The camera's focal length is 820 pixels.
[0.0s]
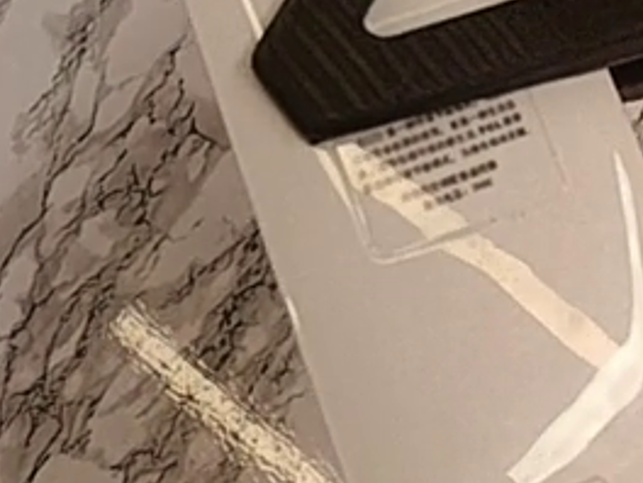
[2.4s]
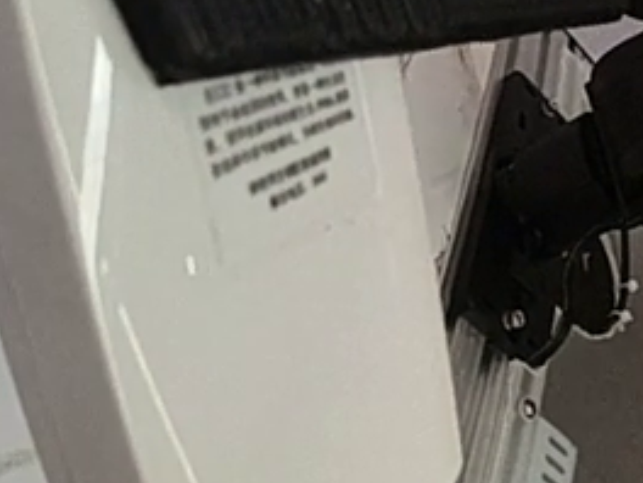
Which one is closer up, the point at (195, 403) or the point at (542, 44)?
the point at (195, 403)
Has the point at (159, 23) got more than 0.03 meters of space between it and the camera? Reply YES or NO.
YES
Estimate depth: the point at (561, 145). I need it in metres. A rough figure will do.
0.43 meters
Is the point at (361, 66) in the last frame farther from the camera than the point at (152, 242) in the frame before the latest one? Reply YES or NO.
NO
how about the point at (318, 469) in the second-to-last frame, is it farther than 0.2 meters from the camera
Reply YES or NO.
YES
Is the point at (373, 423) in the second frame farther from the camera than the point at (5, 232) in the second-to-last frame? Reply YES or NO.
NO
